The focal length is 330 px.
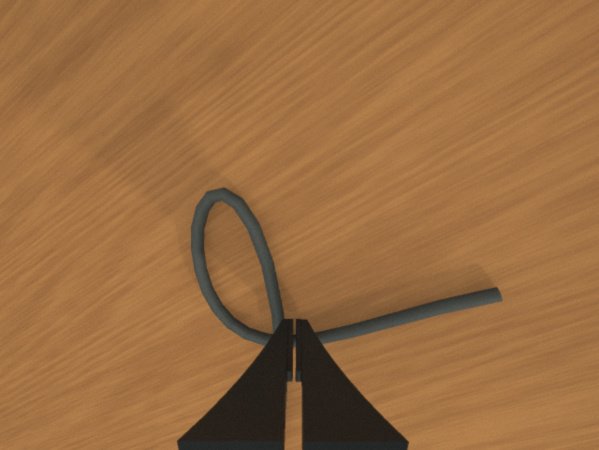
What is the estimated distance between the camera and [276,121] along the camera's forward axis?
11.8 cm

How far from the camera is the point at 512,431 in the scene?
0.142 metres

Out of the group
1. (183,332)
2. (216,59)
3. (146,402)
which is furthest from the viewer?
(146,402)

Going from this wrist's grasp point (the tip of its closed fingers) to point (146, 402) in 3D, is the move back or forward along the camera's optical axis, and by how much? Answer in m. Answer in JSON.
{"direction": "forward", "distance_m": 0.039}

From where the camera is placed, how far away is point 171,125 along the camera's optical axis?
12.6cm

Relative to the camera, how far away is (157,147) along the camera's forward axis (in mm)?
130

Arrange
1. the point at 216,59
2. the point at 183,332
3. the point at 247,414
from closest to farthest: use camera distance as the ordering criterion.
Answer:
the point at 247,414 < the point at 216,59 < the point at 183,332

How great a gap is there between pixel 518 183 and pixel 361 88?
60 millimetres

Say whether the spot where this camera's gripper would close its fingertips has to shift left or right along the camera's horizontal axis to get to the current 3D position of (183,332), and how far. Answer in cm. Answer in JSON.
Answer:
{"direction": "left", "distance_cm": 5.3}

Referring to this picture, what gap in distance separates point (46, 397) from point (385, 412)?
192 mm

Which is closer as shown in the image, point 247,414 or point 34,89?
point 247,414

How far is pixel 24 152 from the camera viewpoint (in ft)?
0.468

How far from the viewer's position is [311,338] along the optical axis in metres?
0.128

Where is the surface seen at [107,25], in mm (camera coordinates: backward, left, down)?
(-119, 68, -71)

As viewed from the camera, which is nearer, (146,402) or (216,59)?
(216,59)

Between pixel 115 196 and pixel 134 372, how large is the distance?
0.312ft

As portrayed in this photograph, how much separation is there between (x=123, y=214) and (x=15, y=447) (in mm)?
200

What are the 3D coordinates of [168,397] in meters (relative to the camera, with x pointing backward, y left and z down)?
(-0.175, 0.068, 0.090)

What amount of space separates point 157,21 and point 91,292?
12.4 centimetres

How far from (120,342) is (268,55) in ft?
0.499

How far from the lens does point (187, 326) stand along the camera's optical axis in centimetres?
15.7

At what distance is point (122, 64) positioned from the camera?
122 mm

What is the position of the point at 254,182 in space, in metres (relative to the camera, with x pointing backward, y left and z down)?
(-0.127, 0.017, -0.016)

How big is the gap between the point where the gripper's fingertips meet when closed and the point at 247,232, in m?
0.043

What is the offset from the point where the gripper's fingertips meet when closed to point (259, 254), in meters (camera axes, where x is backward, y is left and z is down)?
(0.010, 0.014, -0.030)

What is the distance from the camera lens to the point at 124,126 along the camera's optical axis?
13.0 centimetres

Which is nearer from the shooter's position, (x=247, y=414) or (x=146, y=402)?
(x=247, y=414)
